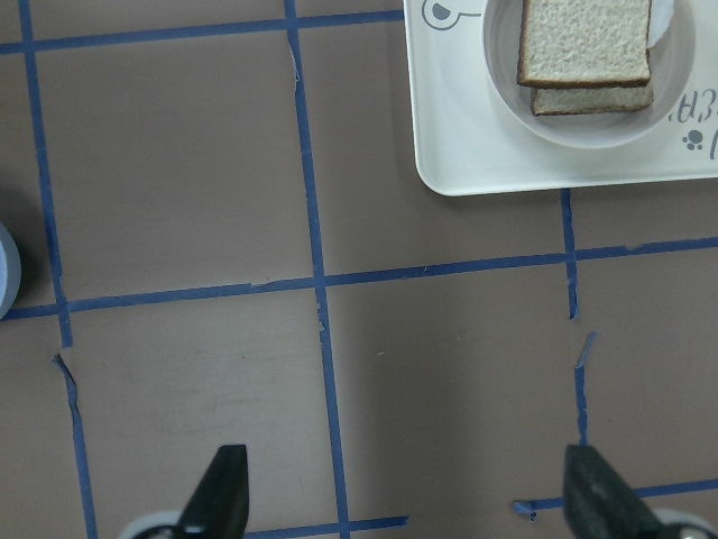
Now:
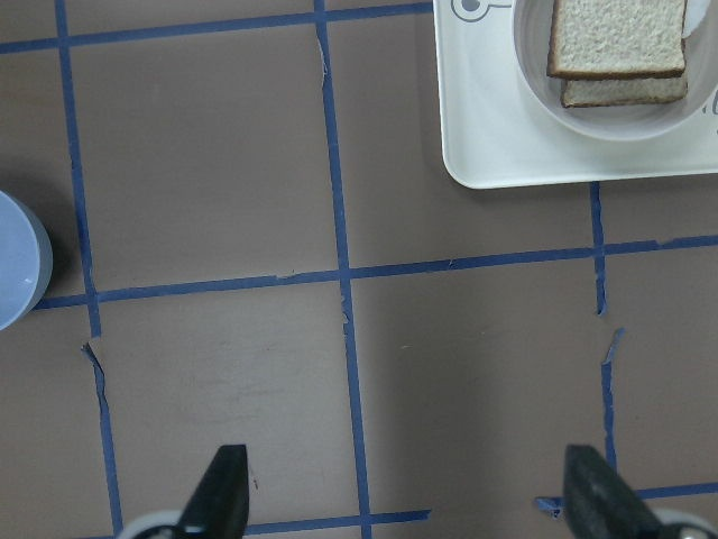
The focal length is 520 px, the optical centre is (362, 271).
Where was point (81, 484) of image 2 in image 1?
[53, 498]
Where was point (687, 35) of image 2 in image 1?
[651, 45]
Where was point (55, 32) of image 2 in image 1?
[20, 36]
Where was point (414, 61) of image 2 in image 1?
[387, 69]
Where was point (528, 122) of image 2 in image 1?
[500, 130]
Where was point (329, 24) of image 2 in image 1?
[300, 30]
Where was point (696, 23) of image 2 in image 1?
[660, 33]
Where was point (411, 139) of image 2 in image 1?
[384, 147]
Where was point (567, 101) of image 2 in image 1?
[537, 109]
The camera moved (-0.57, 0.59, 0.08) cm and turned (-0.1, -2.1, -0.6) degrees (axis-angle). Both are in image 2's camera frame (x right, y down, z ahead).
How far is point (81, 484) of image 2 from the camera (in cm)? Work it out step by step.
In image 1: (53, 498)
Lens distortion: small
Without the rotation = (53, 498) rotated by (0.1, 2.1, 0.6) degrees = (76, 489)
Shift in x = 76 - 81 = -5 px, too small to triangulate
Depth by eye ≈ 50.2 cm
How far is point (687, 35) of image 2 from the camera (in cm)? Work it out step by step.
In image 1: (651, 45)
Lens distortion: small
Without the rotation = (651, 45) rotated by (0.1, 2.1, 0.6) degrees = (679, 42)
Shift in x = 679 - 687 = -8 px, too small to triangulate
Depth by eye ≈ 46.0 cm
